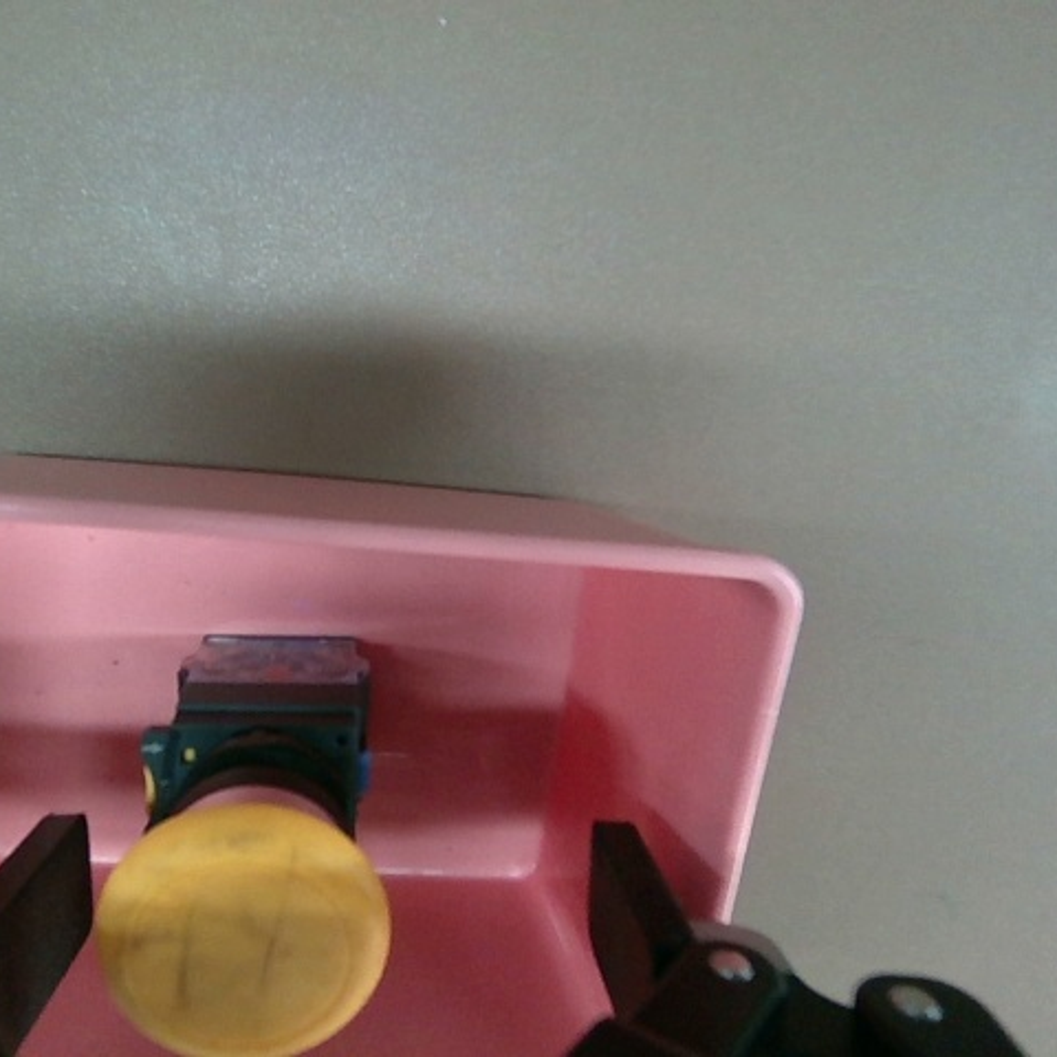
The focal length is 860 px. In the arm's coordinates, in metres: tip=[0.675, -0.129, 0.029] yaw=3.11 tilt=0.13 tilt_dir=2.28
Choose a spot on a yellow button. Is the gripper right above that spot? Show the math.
Yellow button: at (245, 925)
Going straight down, the gripper lands at: (348, 842)
Offset right in the image: about -0.015 m
Offset up in the image: about 0.021 m (measured in the arm's xy plane; from this camera angle, the point appears below the landing spot)
Image right, in the arm's axes = (cos(yaw), sin(yaw)) = (cos(3.11), sin(3.11)) = (-1.000, 0.032)
Image up, in the arm's axes = (-sin(yaw), cos(yaw)) = (-0.032, -1.000)
Move = offset right * image right + offset up * image up = -0.015 * (-1.000, 0.032) + 0.021 * (-0.032, -1.000) = (0.014, -0.021) m
New position = tip + move = (0.675, -0.129) + (0.014, -0.021) = (0.689, -0.150) m
Distance to move = sqrt(0.014^2 + (-0.021)^2) = 0.025 m
Lined up (within 0.02 m)? 0.025 >= 0.02, so no
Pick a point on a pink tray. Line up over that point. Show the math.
Pink tray: at (661, 661)
Going straight down, the gripper lands at: (348, 842)
Offset right in the image: about 0.057 m
Offset up in the image: about 0.038 m
Image right, in the arm's axes = (cos(yaw), sin(yaw)) = (cos(3.11), sin(3.11)) = (-1.000, 0.032)
Image up, in the arm's axes = (-sin(yaw), cos(yaw)) = (-0.032, -1.000)
Move = offset right * image right + offset up * image up = 0.057 * (-1.000, 0.032) + 0.038 * (-0.032, -1.000) = (-0.058, -0.036) m
New position = tip + move = (0.675, -0.129) + (-0.058, -0.036) = (0.617, -0.165) m
Distance to move = sqrt((-0.058)^2 + (-0.036)^2) = 0.068 m
Lined up before the move (within 0.02 m)? 0.068 >= 0.02, so no
